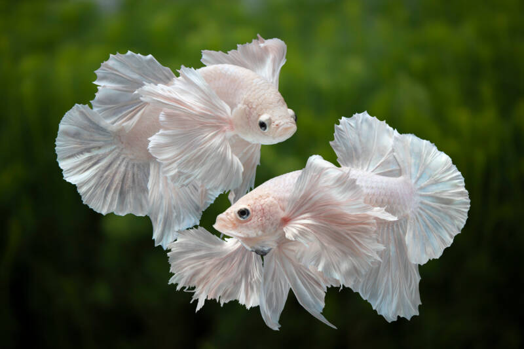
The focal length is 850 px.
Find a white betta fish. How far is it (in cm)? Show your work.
Location: (333, 228)
Endpoints: (173, 283), (462, 181)
Span in the image = sqrt((462 - 173)^2 + (283 - 181)^2) = 306 px
Physical span: about 6.2 cm
Distance = focal length * physical span / span in the image = 850 * 6.2 / 306 = 17.2 cm
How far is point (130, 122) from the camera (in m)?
0.18
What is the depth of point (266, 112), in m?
0.16
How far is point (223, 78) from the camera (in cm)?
17.2
